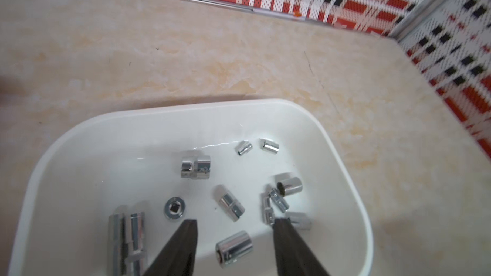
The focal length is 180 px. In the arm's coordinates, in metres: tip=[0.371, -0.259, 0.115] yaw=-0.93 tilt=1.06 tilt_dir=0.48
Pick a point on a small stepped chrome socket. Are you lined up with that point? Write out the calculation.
Small stepped chrome socket: at (277, 200)
Spot straight below the gripper: (206, 238)
Offset right in the picture ≈ 0.078 m
Offset up in the picture ≈ 0.036 m
Picture right, in the arm's axes = (cos(yaw), sin(yaw)) = (cos(-0.93), sin(-0.93)) = (0.598, -0.802)
Picture up, in the arm's axes = (-sin(yaw), cos(yaw)) = (0.802, 0.598)
Move = offset right × picture right + offset up × picture up = 0.078 × (0.598, -0.802) + 0.036 × (0.802, 0.598) = (0.076, -0.041) m
Target = tip + move = (0.371, -0.259) + (0.076, -0.041) = (0.447, -0.300) m
Distance to move = √(0.076² + (-0.041)²) = 0.086 m
Lined up (within 0.02 m)? 0.086 ≥ 0.02, so no
